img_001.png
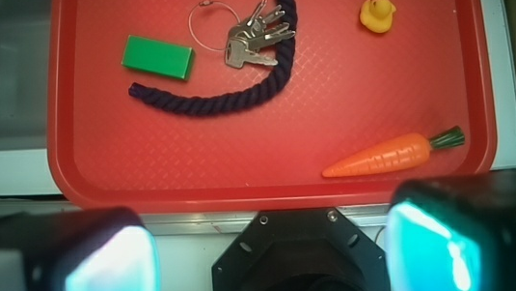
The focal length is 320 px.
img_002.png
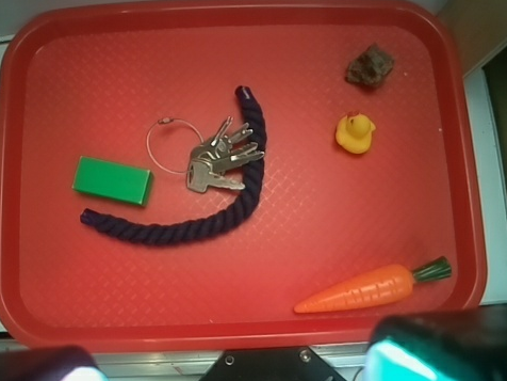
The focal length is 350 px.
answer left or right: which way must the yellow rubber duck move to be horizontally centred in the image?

Left.

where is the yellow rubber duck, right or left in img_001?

Right.

